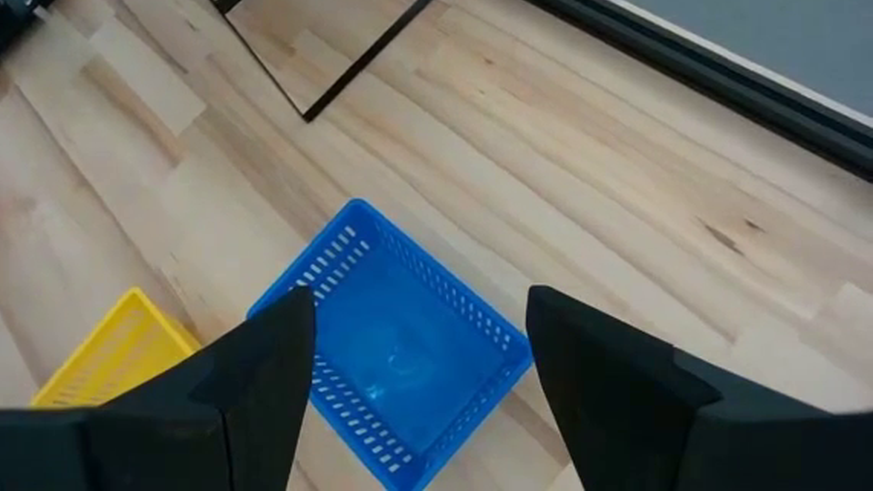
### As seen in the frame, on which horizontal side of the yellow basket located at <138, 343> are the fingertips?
right

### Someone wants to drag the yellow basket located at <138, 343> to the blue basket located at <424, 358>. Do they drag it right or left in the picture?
right

